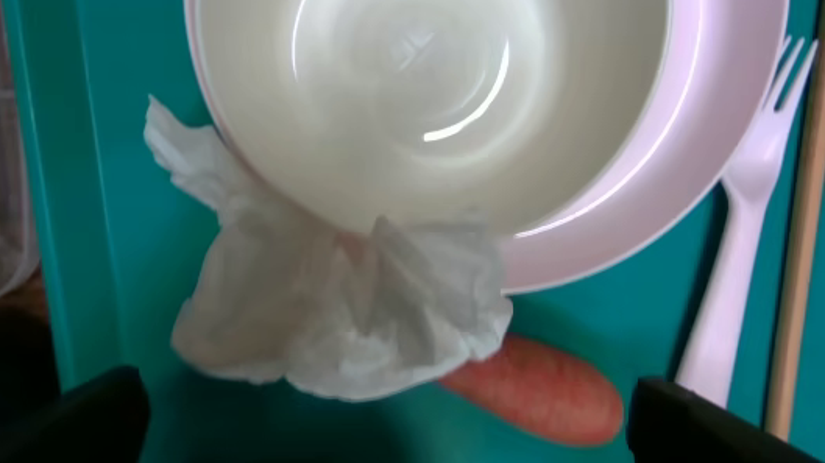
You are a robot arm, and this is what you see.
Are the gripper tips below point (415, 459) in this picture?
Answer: no
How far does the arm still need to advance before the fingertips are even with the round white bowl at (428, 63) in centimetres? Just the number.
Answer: 11
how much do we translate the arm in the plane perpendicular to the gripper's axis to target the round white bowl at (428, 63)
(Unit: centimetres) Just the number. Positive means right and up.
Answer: (1, 4)
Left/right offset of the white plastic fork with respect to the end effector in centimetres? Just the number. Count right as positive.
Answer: 13
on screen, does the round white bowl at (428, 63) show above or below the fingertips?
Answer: above
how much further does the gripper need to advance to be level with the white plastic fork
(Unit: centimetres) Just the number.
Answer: 9
